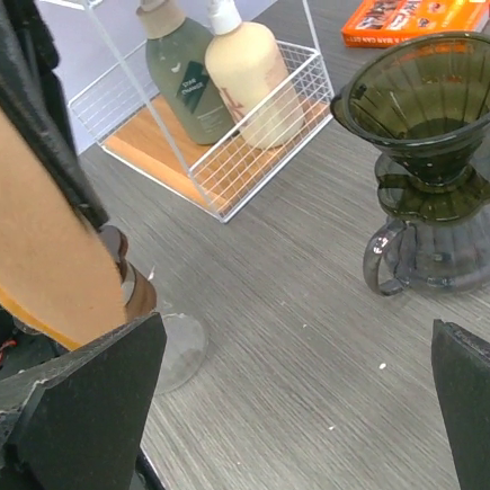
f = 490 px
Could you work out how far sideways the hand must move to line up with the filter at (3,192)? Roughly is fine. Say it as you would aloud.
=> Left by eight centimetres
